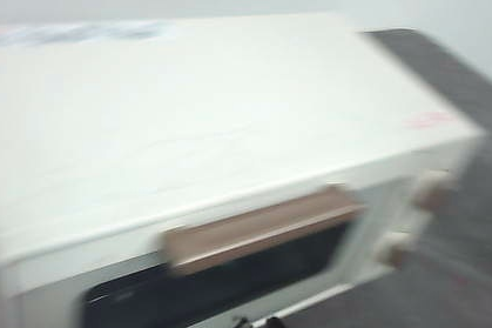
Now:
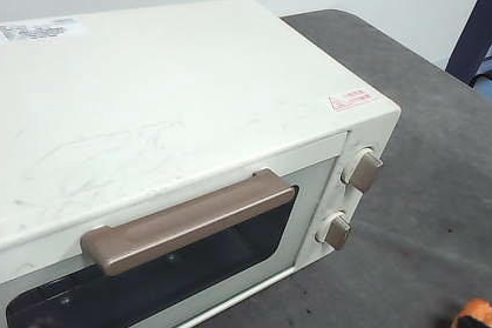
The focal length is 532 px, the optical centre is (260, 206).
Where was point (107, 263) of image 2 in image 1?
[180, 263]
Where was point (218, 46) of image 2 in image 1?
[297, 57]
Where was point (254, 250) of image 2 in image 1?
[308, 264]
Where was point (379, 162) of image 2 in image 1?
[453, 186]
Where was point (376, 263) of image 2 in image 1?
[430, 288]
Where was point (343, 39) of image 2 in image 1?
[412, 55]
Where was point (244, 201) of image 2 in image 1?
[315, 215]
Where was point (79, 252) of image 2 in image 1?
[155, 249]
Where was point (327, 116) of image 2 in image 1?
[402, 137]
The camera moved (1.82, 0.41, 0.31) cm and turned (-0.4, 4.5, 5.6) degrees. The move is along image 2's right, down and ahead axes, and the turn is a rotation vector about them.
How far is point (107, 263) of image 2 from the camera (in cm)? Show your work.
Same point in image 1: (180, 263)
Lens distortion: small
Corrected for the turn = (180, 263) rotated by (0.4, -4.5, -5.6) degrees = (143, 270)
Shift in x = 143 − 107 = 36 px
Pixels from centre = 143 − 260 = -117 px
Depth = (focal length × move right − pixels from centre × move ahead) / shift = (532 × 1.82 − (-117) × 0.31) / 36 = (968.24 − (-36.27)) / 36 = 1004.51 / 36 = 27.9 cm
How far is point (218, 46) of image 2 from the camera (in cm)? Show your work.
Same point in image 1: (297, 57)
Lens distortion: small
Corrected for the turn = (297, 57) rotated by (0.4, -4.5, -5.6) degrees = (240, 52)
Shift in x = 240 − 218 = 22 px
Pixels from centre = 240 − 260 = -20 px
Depth = (focal length × move right − pixels from centre × move ahead) / shift = (532 × 1.82 − (-20) × 0.31) / 22 = (968.24 − (-6.2)) / 22 = 974.44 / 22 = 44.3 cm
